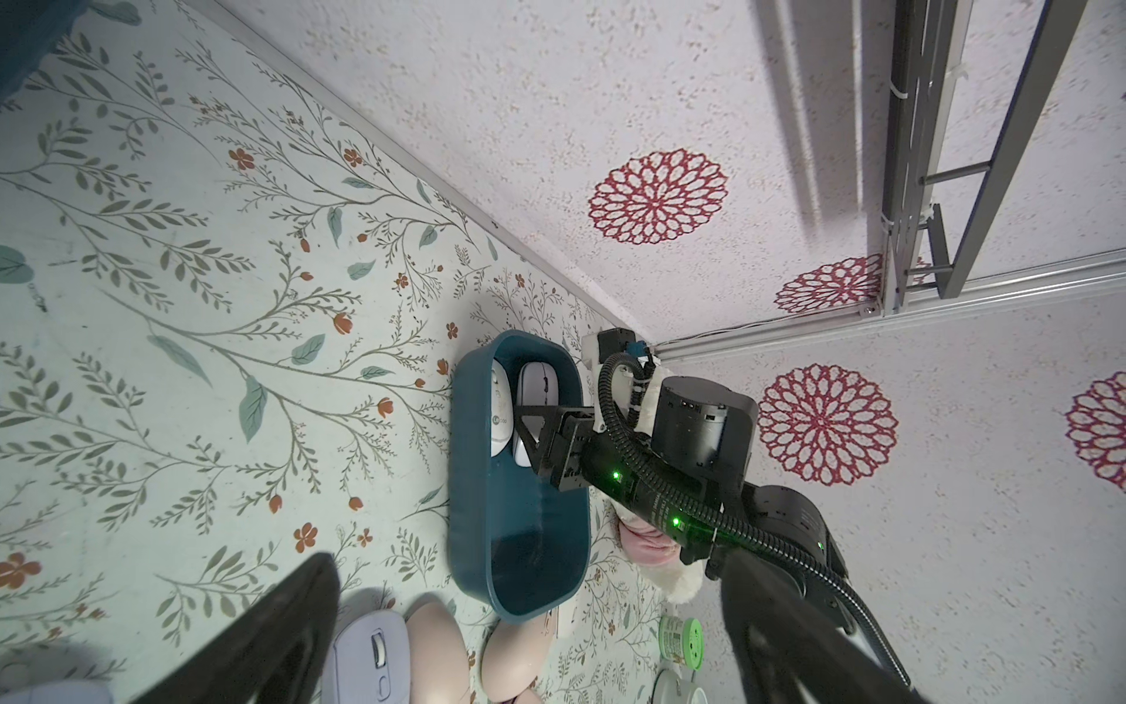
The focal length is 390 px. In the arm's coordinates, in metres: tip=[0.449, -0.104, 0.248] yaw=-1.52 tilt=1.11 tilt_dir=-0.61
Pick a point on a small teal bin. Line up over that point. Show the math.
Small teal bin: pixel (518, 524)
Where the gripper would land: (224, 520)
Error right in the picture ≈ 0.264 m
Error up in the picture ≈ -0.018 m
Picture right, in the arm's axes = (cos(yaw), sin(yaw)) = (cos(-1.52), sin(-1.52)) = (0.051, -0.999)
Picture up, in the arm's axes = (-sin(yaw), cos(yaw)) = (0.999, 0.051)
Move = error right × picture right + error up × picture up = 0.264 × (0.051, -0.999) + (-0.018) × (0.999, 0.051) = (-0.005, -0.265) m
Target = tip + move = (0.449, -0.104) + (-0.005, -0.265) = (0.444, -0.369) m
Distance to move = √((-0.005)² + (-0.265)²) = 0.265 m
Lined up to begin with (within 0.02 m)? 0.265 ≥ 0.02, so no
